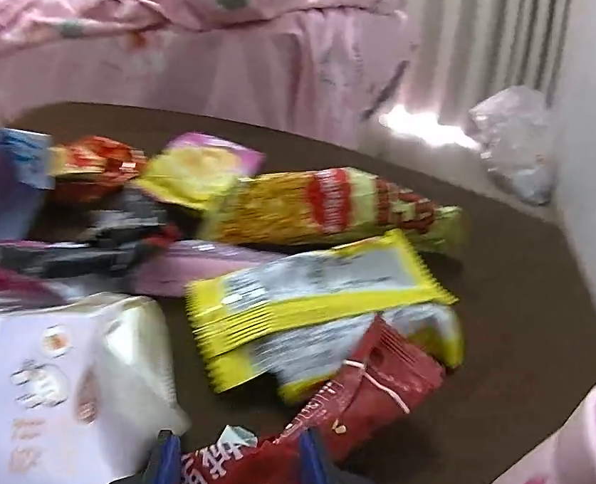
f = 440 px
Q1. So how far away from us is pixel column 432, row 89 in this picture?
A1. 203.7 cm

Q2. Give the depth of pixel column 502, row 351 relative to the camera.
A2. 21.0 cm

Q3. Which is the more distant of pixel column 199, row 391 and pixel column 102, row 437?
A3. Pixel column 199, row 391

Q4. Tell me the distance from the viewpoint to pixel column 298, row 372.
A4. 15.1 cm

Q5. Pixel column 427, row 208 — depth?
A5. 24.6 cm

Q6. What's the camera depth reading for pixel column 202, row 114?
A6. 49.3 cm

